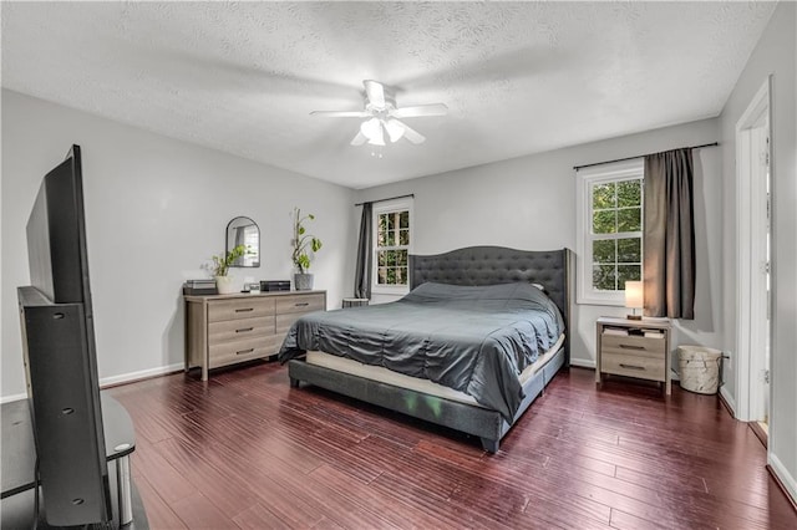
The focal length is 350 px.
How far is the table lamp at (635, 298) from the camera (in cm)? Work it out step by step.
Edges: (634, 280), (634, 319)
Actual span ≈ 36.9 cm
Apparent span = 319 - 280 = 39 px
Depth = focal length × actual span / apparent span = 350 × 36.9 / 39 = 331.2 cm
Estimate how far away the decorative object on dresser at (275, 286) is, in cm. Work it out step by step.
Edges: (259, 286), (290, 285)
Actual span ≈ 39.0 cm
Apparent span = √((290 - 259)² + (286 - 285)²) = 31 px
Depth = focal length × actual span / apparent span = 350 × 39.0 / 31 = 440.3 cm
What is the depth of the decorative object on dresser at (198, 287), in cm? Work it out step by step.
Edges: (182, 288), (217, 286)
Actual span ≈ 37.7 cm
Apparent span = √((217 - 182)² + (288 - 286)²) = 35 px
Depth = focal length × actual span / apparent span = 350 × 37.7 / 35 = 377.0 cm
